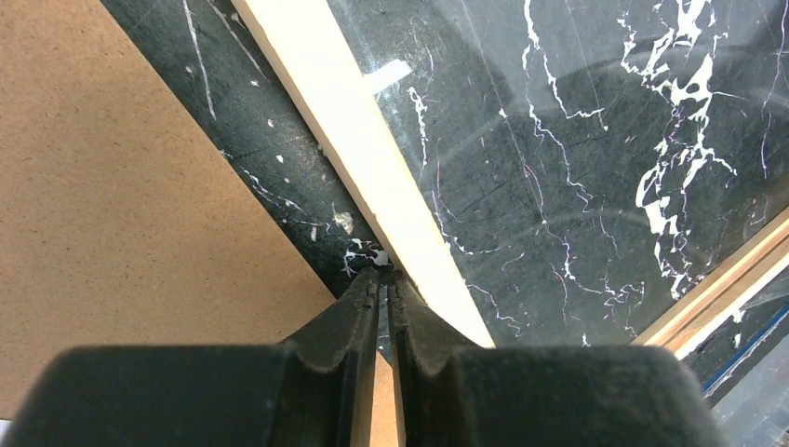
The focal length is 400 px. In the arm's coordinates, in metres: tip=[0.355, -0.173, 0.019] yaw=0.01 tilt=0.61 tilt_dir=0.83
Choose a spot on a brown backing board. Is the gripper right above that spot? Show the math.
Brown backing board: at (149, 258)
Where the gripper would land: (380, 275)
Error right in the picture ≈ -0.071 m
Error up in the picture ≈ 0.026 m
Picture right, in the arm's axes = (cos(yaw), sin(yaw)) = (cos(0.01), sin(0.01)) = (1.000, 0.010)
Picture up, in the arm's axes = (-sin(yaw), cos(yaw)) = (-0.010, 1.000)
Move = error right × picture right + error up × picture up = -0.071 × (1.000, 0.010) + 0.026 × (-0.010, 1.000) = (-0.071, 0.025) m
Target = tip + move = (0.355, -0.173) + (-0.071, 0.025) = (0.284, -0.148) m
Length of the move = √((-0.071)² + 0.025²) = 0.075 m
Lined up (within 0.02 m)? 0.075 ≥ 0.02, so no
